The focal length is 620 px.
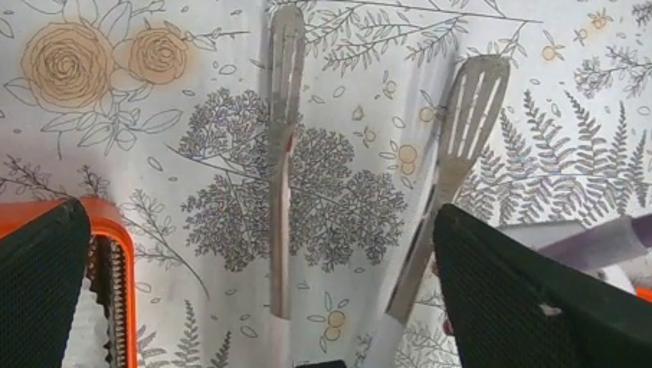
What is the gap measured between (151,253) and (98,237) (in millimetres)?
45

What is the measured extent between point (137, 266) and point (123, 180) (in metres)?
0.042

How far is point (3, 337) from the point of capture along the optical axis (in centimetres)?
9.9

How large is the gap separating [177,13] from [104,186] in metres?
0.088

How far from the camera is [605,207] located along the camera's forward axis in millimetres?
400

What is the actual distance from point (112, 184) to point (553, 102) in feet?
0.835

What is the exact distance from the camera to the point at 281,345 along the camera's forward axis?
12.83 inches

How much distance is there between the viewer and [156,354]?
301 millimetres

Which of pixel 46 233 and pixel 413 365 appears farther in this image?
pixel 413 365

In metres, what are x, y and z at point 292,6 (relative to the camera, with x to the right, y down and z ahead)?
(-0.017, -0.089, 0.302)

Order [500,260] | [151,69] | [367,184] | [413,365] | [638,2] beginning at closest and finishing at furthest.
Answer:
[500,260], [151,69], [367,184], [413,365], [638,2]

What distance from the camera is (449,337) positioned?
0.368 m

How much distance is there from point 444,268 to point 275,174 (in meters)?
0.175

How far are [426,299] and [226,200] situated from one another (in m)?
0.130

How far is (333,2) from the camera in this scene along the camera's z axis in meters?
0.311

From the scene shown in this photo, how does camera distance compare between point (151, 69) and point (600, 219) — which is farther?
point (600, 219)

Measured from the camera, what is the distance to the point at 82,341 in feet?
0.896

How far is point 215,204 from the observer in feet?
0.990

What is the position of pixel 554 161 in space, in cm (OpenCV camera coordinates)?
(13.5, -1.4, 38.0)

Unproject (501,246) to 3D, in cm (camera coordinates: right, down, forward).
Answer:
(3.2, 1.1, 11.7)

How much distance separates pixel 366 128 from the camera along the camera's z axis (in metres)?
0.328

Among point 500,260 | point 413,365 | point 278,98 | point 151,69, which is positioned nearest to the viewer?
point 500,260

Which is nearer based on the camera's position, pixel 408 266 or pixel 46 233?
pixel 46 233
